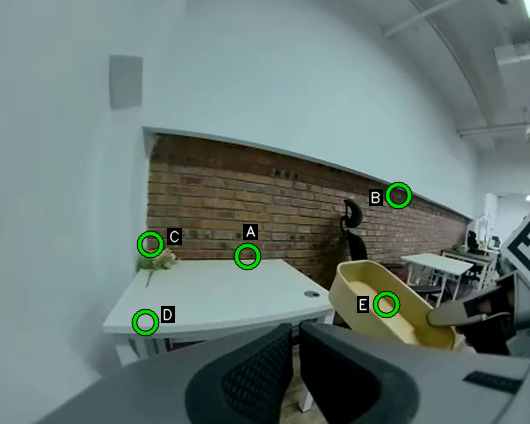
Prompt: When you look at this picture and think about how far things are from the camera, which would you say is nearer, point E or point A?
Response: Point E.

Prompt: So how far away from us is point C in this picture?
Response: Around 37.2 inches.

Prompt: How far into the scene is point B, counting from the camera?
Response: Around 63.7 inches.

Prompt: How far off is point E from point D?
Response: Around 23.1 inches.

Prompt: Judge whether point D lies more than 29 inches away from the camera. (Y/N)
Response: N.

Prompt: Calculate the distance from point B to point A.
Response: Around 63.6 inches.

